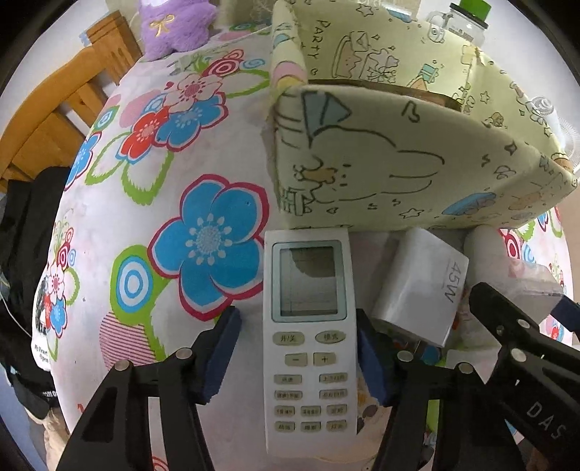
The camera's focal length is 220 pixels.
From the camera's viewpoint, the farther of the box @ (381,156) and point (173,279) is point (173,279).
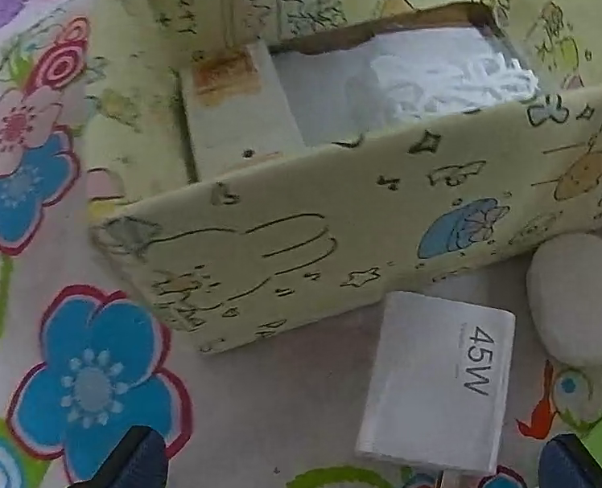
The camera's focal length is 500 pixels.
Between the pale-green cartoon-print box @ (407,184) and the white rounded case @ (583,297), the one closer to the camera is the pale-green cartoon-print box.
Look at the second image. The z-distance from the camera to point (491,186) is 12.5 cm.
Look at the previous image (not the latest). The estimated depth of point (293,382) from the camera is 8.9 cm.
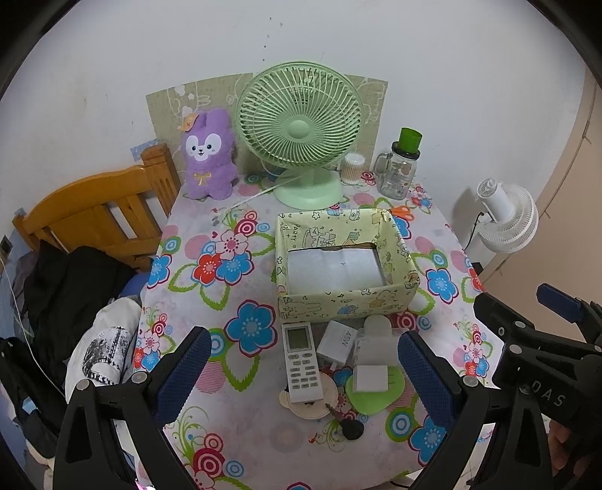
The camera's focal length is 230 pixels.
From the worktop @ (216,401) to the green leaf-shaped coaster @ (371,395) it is 22.5 cm.
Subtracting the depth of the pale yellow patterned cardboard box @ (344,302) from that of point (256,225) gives 18.7 cm.
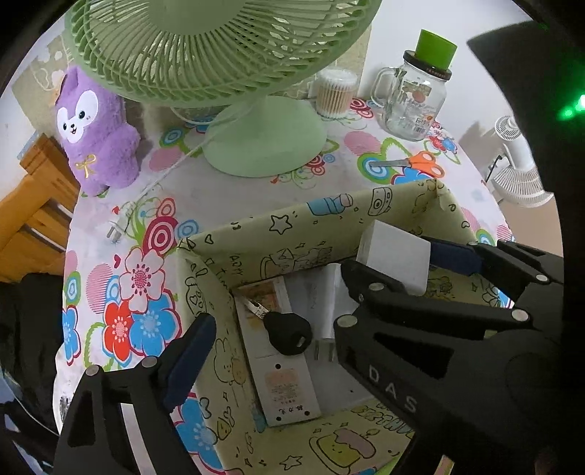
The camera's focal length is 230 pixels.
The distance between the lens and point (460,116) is 41.0 cm.
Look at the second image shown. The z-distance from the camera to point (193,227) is 10.7 cm.
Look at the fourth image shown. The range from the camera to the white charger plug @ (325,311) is 14.9 cm.
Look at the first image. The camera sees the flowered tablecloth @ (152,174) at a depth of 14.6 cm.
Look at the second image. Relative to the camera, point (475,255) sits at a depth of 16.8 cm.
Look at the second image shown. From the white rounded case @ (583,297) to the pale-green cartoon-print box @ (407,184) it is 10.1 cm.
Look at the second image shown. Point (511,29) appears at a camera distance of 22.2 cm.
